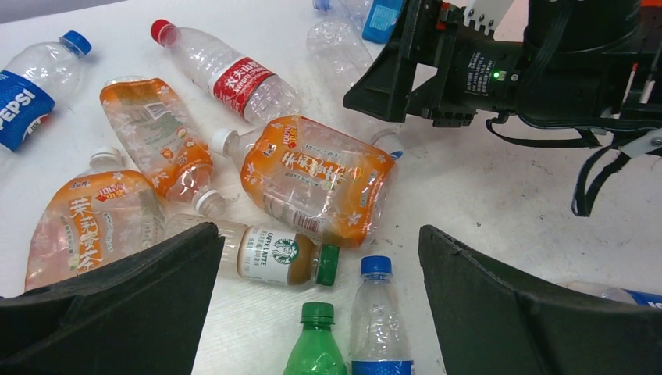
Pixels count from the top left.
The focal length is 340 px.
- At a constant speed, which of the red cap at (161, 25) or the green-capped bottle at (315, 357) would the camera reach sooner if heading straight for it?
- the green-capped bottle
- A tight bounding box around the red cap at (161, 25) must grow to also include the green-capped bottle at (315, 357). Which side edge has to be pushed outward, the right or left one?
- right
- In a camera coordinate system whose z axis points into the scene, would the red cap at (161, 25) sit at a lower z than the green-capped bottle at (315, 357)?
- no
